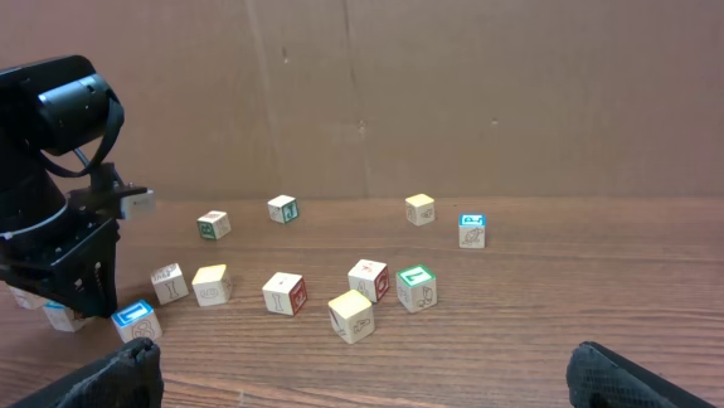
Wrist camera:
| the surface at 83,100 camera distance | 335 mm |
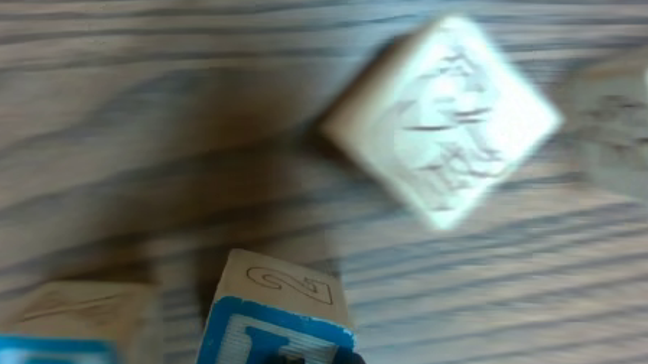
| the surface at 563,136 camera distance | 120 mm |
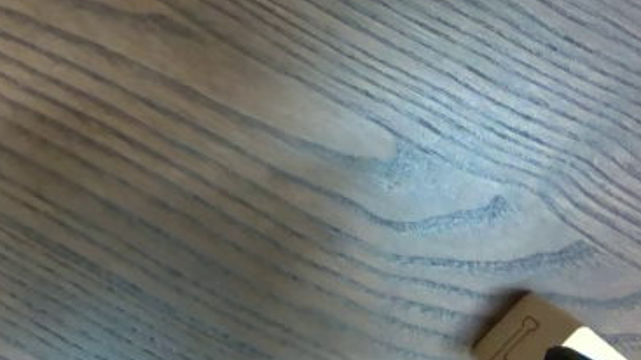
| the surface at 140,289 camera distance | 176 mm |
